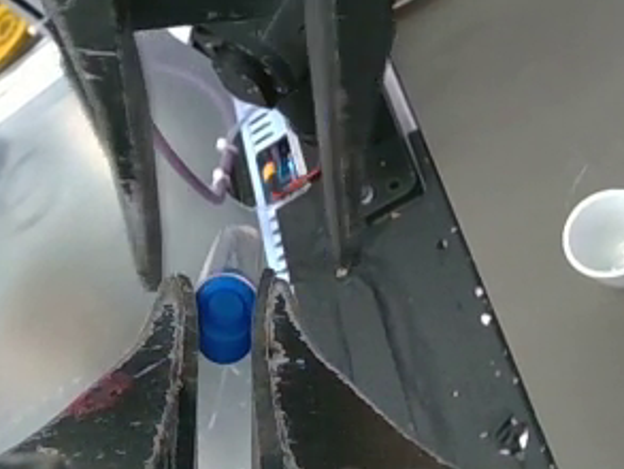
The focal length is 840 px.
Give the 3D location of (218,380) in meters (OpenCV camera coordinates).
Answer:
(-0.011, 0.017, 0.098)

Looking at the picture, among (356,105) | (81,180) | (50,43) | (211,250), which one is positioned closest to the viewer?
(356,105)

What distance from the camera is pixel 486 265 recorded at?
0.485m

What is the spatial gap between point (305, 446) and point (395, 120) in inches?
19.62

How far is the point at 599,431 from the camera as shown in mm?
414

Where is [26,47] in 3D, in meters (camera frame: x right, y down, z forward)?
(-0.324, -0.212, 0.916)

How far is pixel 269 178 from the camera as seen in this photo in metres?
0.608

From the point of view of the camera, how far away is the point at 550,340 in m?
0.445

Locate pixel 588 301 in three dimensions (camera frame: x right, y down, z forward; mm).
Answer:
(142, 34, 443)

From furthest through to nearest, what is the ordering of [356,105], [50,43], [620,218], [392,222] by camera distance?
[50,43] > [392,222] > [620,218] > [356,105]

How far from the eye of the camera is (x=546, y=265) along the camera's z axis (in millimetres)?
464

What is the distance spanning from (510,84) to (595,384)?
7.76 inches

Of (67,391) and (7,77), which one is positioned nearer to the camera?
(67,391)

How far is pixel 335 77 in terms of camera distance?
0.588ft

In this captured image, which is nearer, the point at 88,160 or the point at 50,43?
the point at 88,160

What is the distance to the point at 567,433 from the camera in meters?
0.422

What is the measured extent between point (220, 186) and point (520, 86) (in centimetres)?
23.0

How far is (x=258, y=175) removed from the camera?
24.22 inches

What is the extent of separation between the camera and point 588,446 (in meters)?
0.414

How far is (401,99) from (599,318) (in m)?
0.209

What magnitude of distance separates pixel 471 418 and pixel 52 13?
0.341 m

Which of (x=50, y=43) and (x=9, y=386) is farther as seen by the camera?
(x=50, y=43)

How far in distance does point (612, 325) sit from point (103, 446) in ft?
1.290
